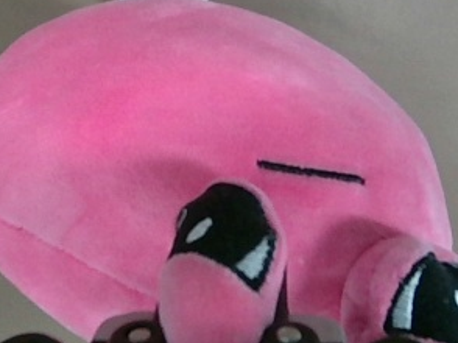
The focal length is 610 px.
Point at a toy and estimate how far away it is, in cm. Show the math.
Position in the image: (128, 109)
Edge pixels: (0, 269), (431, 159)
Size in the image = sqrt((431 - 0)^2 + (269 - 159)^2) = 445 px
True size ≈ 13.7 cm
Distance = focal length * true size / size in the image = 610 * 13.7 / 445 = 18.8 cm
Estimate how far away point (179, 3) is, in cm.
20.5
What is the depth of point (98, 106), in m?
0.178
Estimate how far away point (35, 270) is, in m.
0.173
